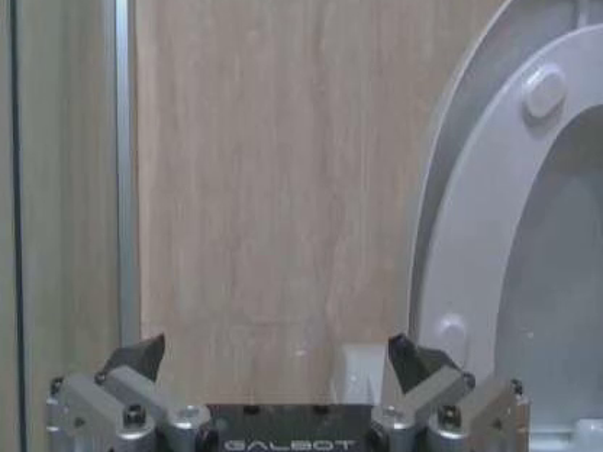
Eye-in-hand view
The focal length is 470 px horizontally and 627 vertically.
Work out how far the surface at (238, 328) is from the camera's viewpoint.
34.3 in

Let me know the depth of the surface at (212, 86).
34.6 in

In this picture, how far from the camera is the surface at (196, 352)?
34.0 in

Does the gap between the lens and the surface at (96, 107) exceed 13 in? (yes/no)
Yes

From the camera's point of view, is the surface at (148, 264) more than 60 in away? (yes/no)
No

